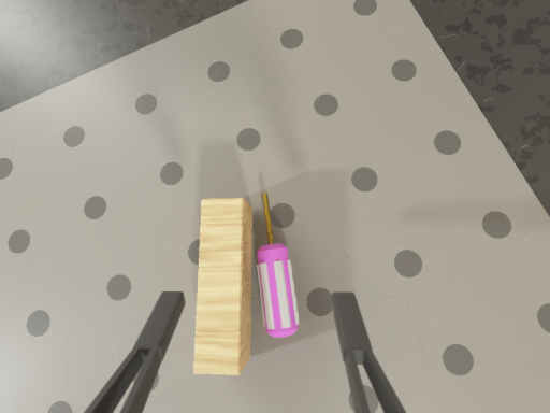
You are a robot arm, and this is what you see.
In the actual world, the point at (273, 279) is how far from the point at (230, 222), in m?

0.039 m

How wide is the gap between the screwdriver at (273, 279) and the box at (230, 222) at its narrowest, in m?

0.005 m

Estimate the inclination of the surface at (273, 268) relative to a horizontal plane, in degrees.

7°

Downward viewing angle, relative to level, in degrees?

78°

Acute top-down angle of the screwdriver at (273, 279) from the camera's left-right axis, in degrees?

82°

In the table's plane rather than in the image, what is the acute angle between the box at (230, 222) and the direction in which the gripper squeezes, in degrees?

90°

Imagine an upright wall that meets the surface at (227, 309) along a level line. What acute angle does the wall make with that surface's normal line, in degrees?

0°

